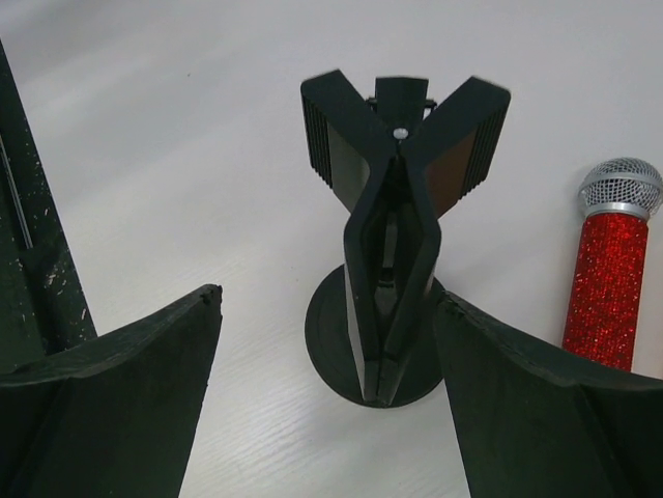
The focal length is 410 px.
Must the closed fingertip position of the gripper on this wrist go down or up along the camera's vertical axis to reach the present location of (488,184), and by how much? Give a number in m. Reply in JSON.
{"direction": "up", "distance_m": 0.070}

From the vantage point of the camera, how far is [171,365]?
4.12 inches

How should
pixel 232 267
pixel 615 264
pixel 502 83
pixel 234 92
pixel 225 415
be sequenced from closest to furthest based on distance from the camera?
1. pixel 615 264
2. pixel 225 415
3. pixel 232 267
4. pixel 502 83
5. pixel 234 92

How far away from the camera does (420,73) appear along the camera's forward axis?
375mm

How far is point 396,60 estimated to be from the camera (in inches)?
15.10

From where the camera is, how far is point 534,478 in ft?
0.250

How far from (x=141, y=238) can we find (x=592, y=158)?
38.0 cm

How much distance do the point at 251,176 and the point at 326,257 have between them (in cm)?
10.2

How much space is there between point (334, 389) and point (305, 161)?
0.189m

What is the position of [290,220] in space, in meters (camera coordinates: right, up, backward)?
(-0.035, 0.023, -0.335)

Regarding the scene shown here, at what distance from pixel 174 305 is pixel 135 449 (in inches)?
1.78

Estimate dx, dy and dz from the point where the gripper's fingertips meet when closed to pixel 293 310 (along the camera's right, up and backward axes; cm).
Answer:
(-2.7, -2.9, -15.9)

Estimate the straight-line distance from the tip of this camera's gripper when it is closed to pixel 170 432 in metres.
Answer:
0.067

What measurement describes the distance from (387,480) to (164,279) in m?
0.224

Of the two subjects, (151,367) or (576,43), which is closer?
(151,367)

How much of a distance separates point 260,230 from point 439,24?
0.884 feet

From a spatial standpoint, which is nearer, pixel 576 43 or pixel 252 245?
pixel 252 245

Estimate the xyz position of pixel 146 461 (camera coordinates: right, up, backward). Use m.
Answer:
(-0.042, -0.048, -0.091)

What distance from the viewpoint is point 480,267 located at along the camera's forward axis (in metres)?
0.305

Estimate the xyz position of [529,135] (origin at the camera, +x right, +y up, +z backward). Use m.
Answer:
(0.167, 0.096, -0.341)

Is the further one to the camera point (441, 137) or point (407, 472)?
point (407, 472)

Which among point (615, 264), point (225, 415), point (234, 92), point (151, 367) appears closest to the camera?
point (151, 367)

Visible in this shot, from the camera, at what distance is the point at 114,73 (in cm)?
41.5

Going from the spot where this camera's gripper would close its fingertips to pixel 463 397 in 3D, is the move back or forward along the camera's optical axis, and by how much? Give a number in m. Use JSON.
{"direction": "back", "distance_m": 0.035}

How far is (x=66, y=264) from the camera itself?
349 millimetres

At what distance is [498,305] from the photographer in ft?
0.963

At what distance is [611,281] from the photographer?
258 mm
